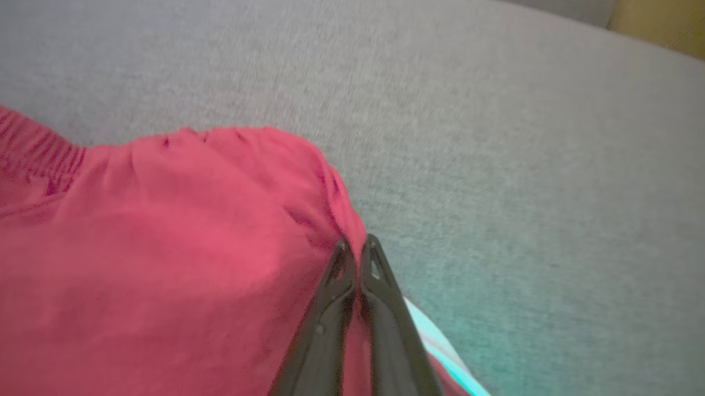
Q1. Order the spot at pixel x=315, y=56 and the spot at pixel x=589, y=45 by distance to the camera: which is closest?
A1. The spot at pixel x=315, y=56 is closer.

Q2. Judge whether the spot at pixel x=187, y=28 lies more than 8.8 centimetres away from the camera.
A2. yep

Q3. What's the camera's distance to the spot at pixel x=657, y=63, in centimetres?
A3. 18.5 centimetres from the camera.

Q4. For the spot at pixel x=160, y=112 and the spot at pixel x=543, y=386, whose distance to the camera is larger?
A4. the spot at pixel x=160, y=112

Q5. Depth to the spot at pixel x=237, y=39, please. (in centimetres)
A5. It's about 15.8 centimetres away.

